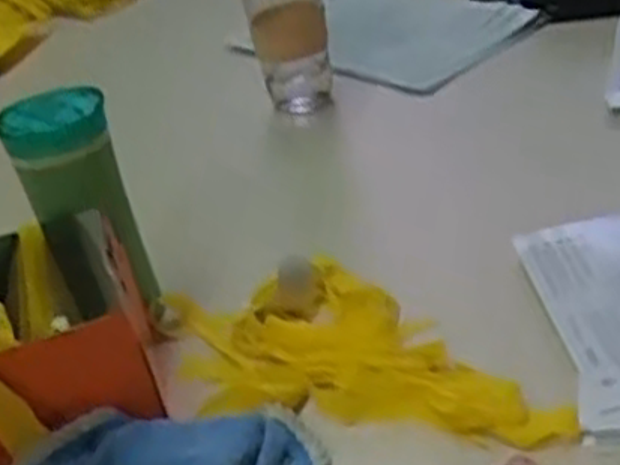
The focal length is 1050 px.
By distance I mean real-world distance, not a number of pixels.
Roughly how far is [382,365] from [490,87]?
0.40 metres

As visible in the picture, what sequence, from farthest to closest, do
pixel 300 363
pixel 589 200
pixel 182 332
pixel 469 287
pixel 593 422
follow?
pixel 469 287, pixel 589 200, pixel 182 332, pixel 300 363, pixel 593 422

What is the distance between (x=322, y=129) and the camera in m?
1.07

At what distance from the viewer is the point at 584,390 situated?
0.65 m

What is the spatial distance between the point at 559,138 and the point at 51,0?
2.737 ft

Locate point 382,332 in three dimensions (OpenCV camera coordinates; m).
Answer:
(0.050, 0.069, 0.727)

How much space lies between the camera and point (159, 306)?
2.694ft

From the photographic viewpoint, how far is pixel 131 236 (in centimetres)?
82.0

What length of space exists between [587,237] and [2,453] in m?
0.45

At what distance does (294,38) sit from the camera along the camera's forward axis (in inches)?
42.18

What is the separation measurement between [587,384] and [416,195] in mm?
446

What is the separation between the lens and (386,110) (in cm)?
102.9

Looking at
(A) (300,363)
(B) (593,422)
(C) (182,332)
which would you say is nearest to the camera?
(B) (593,422)

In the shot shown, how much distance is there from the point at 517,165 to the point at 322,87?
22.3 cm

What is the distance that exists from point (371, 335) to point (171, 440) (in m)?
0.16

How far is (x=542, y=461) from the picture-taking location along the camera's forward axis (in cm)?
62.2

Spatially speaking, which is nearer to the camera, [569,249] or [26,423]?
[26,423]

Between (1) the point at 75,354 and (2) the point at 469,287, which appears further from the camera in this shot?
(2) the point at 469,287

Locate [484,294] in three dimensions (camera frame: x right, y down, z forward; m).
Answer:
(0.188, 0.067, 1.130)

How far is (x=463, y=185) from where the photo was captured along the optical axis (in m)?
1.05

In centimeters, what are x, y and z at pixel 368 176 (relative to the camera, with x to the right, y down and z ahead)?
(6.1, -5.8, 109.0)

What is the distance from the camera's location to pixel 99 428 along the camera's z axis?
0.66m

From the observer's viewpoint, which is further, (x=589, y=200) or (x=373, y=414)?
(x=589, y=200)
